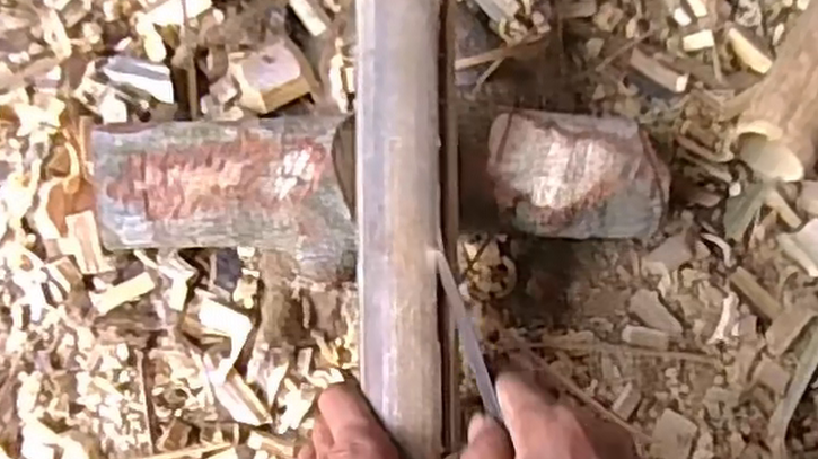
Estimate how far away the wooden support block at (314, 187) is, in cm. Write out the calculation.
Edge pixels: (92, 202), (668, 187)
Actual size ≈ 34.3 cm
Size in pixels = √((668 − 92)² + (202 − 187)²) = 576 px
Focal length ≈ 870 px
Depth = focal length × actual size / size in pixels = 870 × 34.3 / 576 = 51.8 cm
